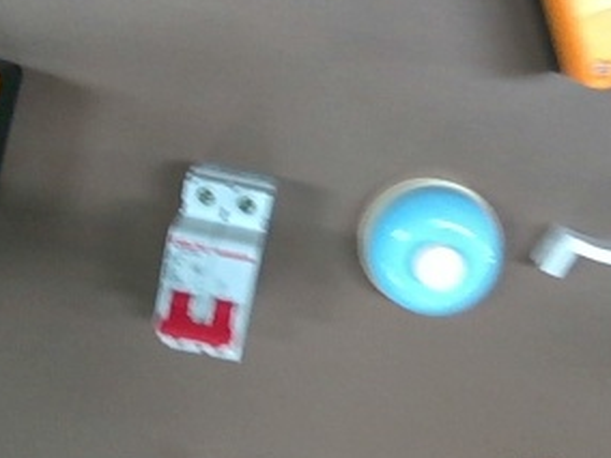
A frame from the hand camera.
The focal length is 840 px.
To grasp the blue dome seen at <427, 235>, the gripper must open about 63 millimeters.
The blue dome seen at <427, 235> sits 358 millimeters from the camera.
